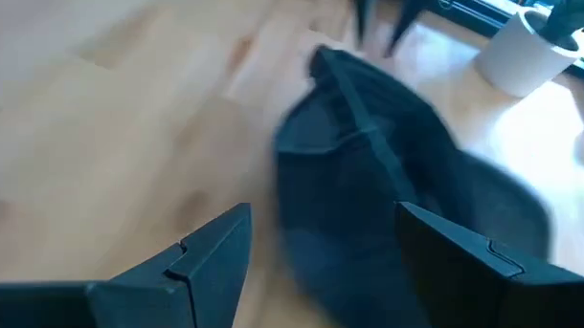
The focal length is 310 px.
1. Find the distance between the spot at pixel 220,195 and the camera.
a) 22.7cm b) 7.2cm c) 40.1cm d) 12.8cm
a)
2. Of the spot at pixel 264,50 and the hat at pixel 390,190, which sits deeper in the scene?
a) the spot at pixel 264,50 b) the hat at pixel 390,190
a)
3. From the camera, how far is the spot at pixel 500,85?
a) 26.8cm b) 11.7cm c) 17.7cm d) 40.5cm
d)
